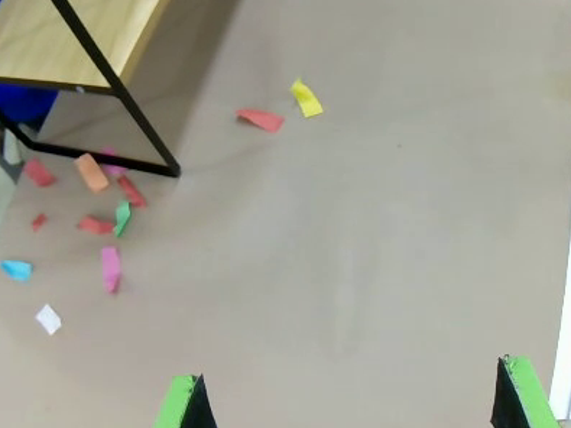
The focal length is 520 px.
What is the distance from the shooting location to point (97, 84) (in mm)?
394

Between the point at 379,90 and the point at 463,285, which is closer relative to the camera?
the point at 463,285

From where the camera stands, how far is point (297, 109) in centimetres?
54.6

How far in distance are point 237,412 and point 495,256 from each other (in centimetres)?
27.5

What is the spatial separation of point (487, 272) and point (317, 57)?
0.296m

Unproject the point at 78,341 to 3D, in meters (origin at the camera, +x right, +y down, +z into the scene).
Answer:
(-0.207, 0.126, 0.487)

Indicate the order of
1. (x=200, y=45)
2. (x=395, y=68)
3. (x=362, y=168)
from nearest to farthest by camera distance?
(x=362, y=168), (x=395, y=68), (x=200, y=45)

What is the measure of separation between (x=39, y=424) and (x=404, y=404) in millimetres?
356

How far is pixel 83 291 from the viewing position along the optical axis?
1.660 feet

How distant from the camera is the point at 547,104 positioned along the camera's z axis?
0.509 meters

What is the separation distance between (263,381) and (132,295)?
154 mm

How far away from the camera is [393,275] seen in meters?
0.469

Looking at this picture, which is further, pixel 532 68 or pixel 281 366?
pixel 532 68

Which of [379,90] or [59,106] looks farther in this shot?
[59,106]

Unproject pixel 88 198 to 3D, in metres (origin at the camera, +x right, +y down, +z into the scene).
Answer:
(-0.214, -0.017, 0.544)

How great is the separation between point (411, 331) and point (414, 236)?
0.089 meters

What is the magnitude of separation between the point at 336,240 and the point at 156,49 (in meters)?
0.325

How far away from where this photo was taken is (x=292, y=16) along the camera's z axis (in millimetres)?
595

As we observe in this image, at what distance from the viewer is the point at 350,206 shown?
49.8 centimetres

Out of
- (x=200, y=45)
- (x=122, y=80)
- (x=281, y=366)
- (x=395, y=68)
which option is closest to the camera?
(x=122, y=80)

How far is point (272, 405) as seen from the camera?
441 millimetres

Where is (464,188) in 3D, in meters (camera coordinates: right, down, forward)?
(0.173, -0.025, 0.489)

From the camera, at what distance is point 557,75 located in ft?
1.707
